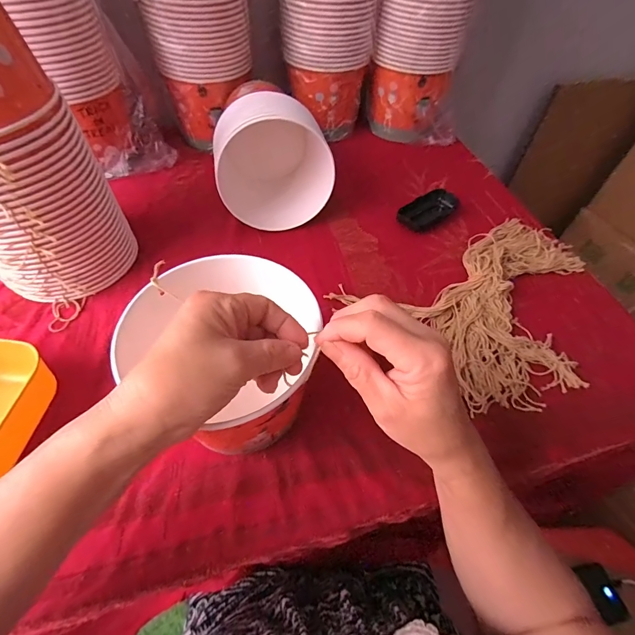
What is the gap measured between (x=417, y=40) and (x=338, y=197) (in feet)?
0.94

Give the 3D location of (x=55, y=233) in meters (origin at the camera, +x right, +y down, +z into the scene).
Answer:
(-0.293, -0.094, 0.391)

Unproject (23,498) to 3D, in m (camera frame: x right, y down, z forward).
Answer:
(-0.151, 0.093, 0.180)

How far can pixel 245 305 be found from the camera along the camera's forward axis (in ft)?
0.75

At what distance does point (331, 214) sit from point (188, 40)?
34.0 cm

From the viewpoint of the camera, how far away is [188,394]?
0.623 feet

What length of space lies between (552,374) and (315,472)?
0.31 meters

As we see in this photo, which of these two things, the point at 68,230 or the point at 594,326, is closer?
the point at 68,230

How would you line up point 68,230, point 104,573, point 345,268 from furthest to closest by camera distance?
1. point 345,268
2. point 68,230
3. point 104,573

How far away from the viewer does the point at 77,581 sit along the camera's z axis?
0.949ft

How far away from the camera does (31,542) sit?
0.593ft

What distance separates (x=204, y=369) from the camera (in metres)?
0.20

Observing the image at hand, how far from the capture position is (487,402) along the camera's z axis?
39.4 centimetres

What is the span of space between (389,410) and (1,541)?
217 mm

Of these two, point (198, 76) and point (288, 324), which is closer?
point (288, 324)

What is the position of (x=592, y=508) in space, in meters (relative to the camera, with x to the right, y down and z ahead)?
(0.549, 0.382, 0.698)

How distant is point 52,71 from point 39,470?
578 mm

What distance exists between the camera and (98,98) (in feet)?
1.81

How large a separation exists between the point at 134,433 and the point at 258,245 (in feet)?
1.30

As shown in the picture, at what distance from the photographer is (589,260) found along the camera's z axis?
49.37 inches

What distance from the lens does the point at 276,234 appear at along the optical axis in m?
0.55

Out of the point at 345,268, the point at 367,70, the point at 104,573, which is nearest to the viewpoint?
the point at 104,573
